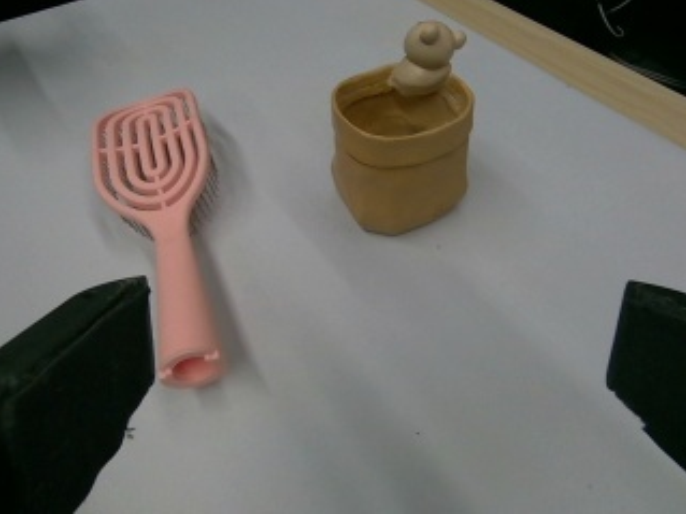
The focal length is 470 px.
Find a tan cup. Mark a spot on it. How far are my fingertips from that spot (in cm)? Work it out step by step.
Where the fingertips would meet: at (369, 283), depth ≈ 11.2 cm
Tan cup: at (392, 151), depth ≈ 23.8 cm
Ahead = object depth - fingertip depth = 23.8 - 11.2 = 12.6 cm
Right of the fingertips ≈ 2.2 cm
Down from the fingertips ≈ -5.9 cm
Total distance = √(ahead² + right² + down²) = √(12.6² + 2.2² + (-5.9)²) = 14.1 cm
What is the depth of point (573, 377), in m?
0.236
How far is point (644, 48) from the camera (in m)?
1.399
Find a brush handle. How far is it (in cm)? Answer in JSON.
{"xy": [190, 353], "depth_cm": 21.3}
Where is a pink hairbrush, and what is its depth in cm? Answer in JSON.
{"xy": [151, 149], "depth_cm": 30.5}
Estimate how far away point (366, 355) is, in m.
0.247
